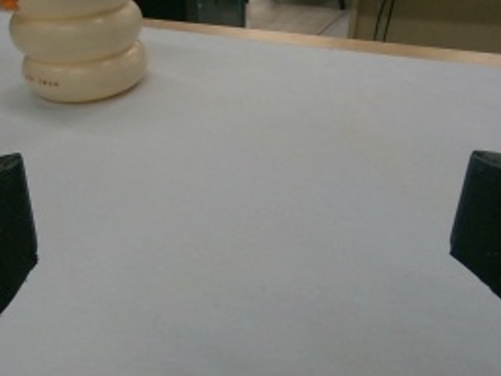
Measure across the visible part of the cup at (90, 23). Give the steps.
Real size ≈ 10.0 cm
Edge pixels: (10, 35), (142, 17)
Apparent size = sqrt((142 - 10)^2 + (35 - 17)^2) = 133 px
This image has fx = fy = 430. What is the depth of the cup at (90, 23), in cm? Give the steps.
Depth = focal length * real size / apparent size = 430 * 10.0 / 133 = 32.3 cm
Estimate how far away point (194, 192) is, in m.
0.24
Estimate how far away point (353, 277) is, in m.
0.18
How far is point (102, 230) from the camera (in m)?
0.21
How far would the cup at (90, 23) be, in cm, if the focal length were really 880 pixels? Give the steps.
Depth = focal length * real size / apparent size = 880 * 10.0 / 133 = 66.2 cm
